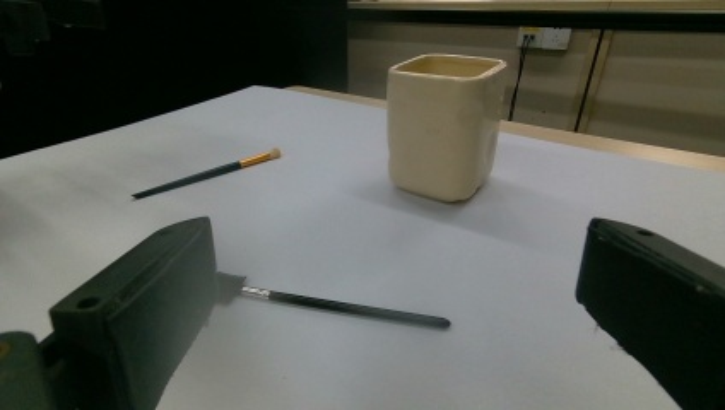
> Is it the cup or the black brush that's farther from the camera?
the cup
> open gripper how much for the cup? Roughly is fine.
around 10 centimetres
